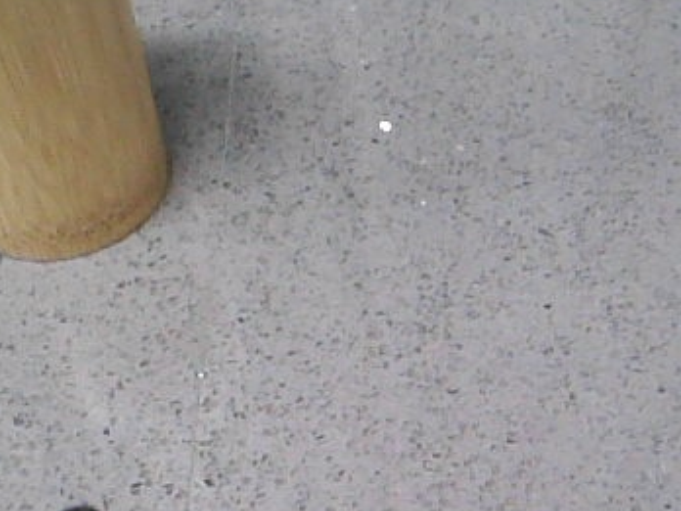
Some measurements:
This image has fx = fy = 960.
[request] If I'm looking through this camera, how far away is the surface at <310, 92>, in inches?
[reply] About 15.8 in from the camera.
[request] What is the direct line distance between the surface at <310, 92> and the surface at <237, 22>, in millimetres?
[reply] They're about 54 mm apart.
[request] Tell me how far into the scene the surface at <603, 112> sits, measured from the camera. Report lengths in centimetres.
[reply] 39.4 cm.
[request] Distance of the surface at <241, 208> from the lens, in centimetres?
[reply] Close to 36.3 cm.
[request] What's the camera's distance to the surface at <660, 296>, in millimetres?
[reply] Somewhere near 337 mm.
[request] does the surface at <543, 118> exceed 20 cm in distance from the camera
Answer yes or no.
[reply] yes
